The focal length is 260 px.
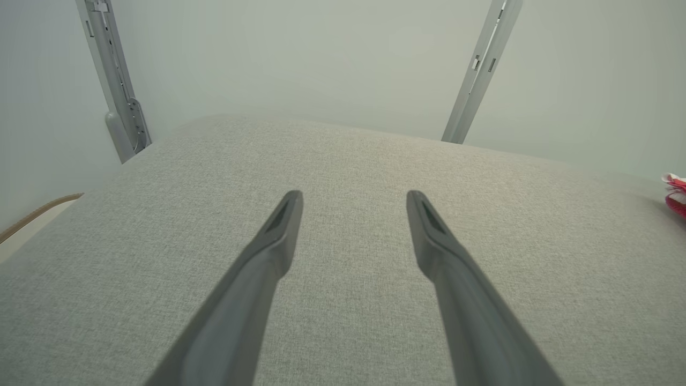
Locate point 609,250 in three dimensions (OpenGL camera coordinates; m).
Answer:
(0.317, -0.082, -0.298)

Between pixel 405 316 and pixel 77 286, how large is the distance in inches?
10.60

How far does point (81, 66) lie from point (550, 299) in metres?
0.96

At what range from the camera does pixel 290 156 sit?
37.7cm

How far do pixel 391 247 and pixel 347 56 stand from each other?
59.9 centimetres

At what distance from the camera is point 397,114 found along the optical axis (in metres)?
0.78

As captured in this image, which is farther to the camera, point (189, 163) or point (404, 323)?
point (189, 163)

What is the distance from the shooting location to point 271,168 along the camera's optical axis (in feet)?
1.14

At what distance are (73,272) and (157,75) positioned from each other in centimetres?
75.7

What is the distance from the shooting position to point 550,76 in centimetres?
69.5

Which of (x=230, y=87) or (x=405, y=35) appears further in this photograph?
(x=230, y=87)

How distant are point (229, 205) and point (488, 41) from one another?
734 mm

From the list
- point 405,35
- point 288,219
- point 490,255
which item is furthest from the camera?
point 405,35

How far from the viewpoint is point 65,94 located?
549 millimetres

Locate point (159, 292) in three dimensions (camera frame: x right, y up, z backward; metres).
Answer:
(-0.149, -0.089, -0.204)

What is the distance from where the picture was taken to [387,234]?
0.28 meters

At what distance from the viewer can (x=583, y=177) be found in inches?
18.22

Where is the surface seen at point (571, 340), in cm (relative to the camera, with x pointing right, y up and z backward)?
(19.4, -13.6, -21.1)

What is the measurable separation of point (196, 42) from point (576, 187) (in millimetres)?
924

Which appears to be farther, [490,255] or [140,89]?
[140,89]

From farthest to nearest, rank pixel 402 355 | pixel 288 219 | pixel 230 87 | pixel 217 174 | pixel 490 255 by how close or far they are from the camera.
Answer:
pixel 230 87
pixel 217 174
pixel 490 255
pixel 402 355
pixel 288 219

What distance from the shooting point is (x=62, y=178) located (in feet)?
1.92

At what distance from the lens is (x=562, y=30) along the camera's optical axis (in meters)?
0.63
